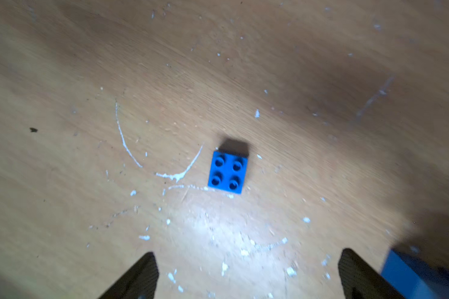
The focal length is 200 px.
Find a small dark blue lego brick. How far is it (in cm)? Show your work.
Pixel: (228, 165)
Edge pixels: (223, 190), (231, 154)
Size in the image = √((231 − 223)² + (190 − 154)²) = 37 px
True size ≈ 3.0 cm
Distance = focal length × true size / size in the image = 200 × 3.0 / 37 = 16.2 cm
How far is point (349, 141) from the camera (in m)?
0.187
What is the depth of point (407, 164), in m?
0.184
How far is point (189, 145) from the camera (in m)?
0.199
